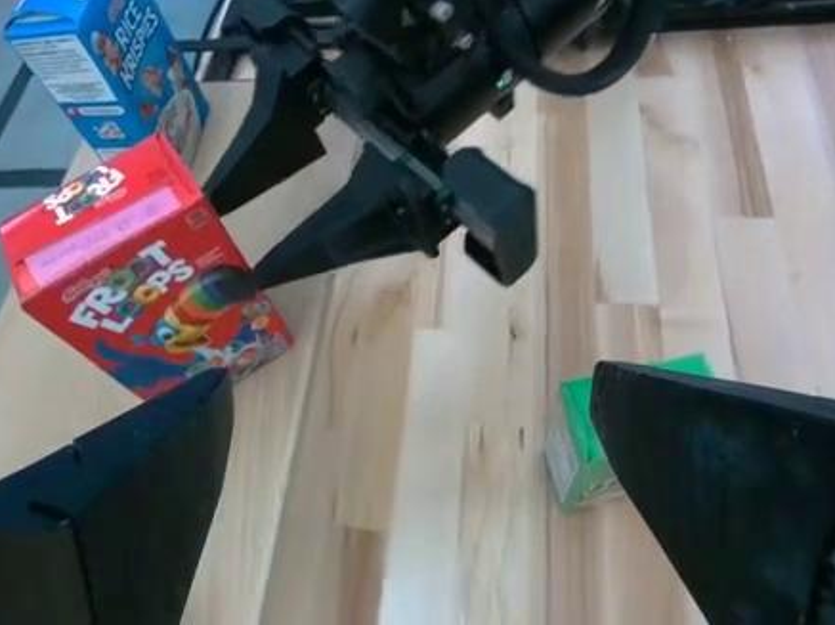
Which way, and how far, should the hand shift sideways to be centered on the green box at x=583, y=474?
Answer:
Right by 105 millimeters.
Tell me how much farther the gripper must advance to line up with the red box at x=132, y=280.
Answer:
About 113 millimeters.
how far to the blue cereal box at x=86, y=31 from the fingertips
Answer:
About 272 millimeters.
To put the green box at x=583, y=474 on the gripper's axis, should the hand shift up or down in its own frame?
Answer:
Down.
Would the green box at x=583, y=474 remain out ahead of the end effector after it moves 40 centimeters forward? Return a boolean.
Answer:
False
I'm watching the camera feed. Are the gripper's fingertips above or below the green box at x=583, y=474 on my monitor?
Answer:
Above.
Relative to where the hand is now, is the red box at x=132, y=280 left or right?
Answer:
Left.
